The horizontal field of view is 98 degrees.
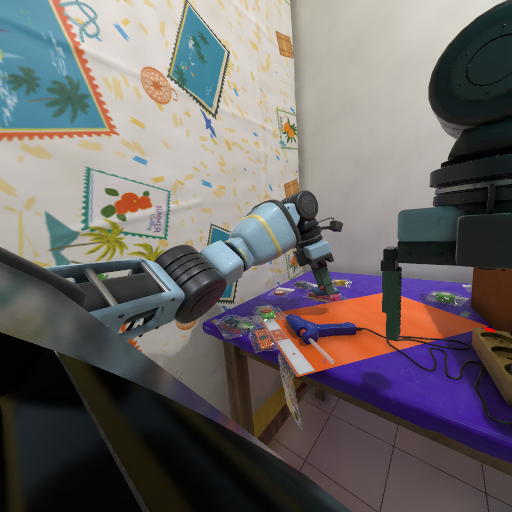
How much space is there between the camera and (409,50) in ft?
2.337

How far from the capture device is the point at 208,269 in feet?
1.082

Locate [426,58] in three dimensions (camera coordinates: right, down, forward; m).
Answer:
(0.536, -0.621, 0.690)

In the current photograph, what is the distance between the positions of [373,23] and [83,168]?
1032mm

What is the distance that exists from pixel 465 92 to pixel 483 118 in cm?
2.2

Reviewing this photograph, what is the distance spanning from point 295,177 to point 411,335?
76.1cm

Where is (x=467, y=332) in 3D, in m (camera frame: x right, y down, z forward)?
(0.411, 0.149, 0.427)

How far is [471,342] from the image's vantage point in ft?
1.296

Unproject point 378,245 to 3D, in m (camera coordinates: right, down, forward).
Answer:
(0.483, -0.041, 0.866)

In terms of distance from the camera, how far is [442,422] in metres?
0.263

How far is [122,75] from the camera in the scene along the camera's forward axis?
45.0 cm

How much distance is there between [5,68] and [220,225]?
1.540ft

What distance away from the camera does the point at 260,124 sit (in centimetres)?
77.6

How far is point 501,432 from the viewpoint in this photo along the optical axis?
0.237m

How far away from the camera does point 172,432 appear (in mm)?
35

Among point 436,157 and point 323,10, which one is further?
point 323,10

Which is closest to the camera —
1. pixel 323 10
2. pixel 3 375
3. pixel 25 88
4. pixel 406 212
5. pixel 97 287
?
pixel 3 375

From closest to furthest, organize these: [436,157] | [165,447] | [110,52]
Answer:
1. [165,447]
2. [110,52]
3. [436,157]

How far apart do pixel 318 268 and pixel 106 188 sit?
0.476 meters

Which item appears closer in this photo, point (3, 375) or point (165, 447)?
point (165, 447)

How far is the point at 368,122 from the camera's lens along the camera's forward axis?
818 mm

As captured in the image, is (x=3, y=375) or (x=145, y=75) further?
(x=145, y=75)

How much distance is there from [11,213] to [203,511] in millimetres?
498
